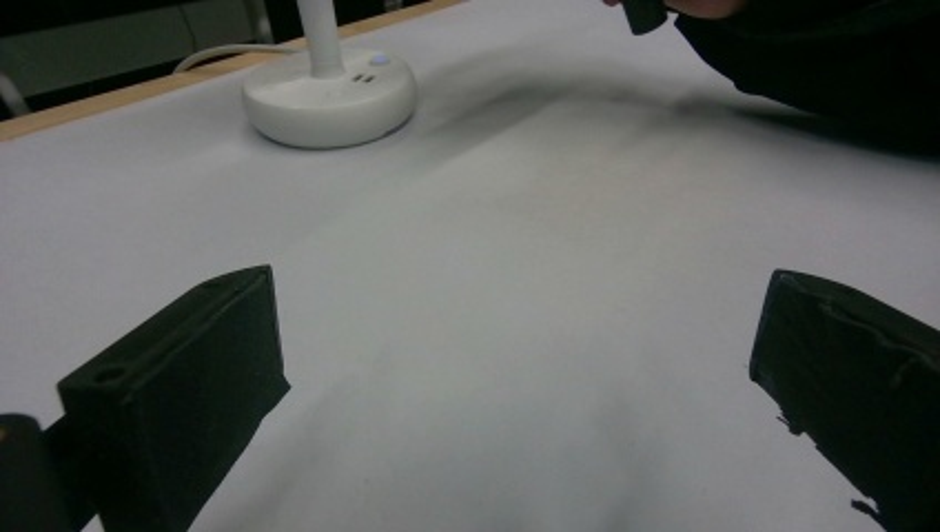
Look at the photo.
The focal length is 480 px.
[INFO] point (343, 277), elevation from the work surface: 0.0 centimeters
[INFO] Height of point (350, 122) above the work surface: 1.9 centimeters
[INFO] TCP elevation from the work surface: 7.0 centimeters
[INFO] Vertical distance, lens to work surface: 15.0 centimeters
